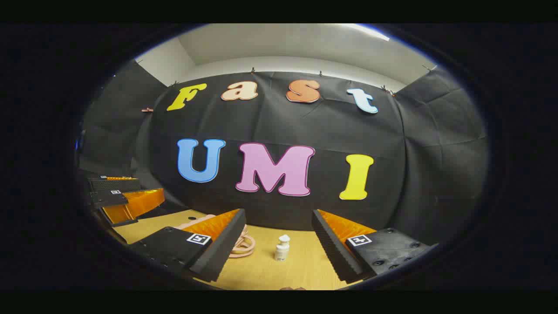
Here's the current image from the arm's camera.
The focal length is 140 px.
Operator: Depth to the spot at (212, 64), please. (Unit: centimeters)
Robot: 96.1 centimeters
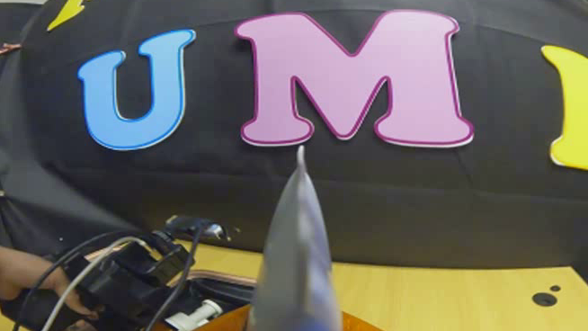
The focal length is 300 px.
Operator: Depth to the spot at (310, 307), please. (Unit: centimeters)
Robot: 6.2 centimeters
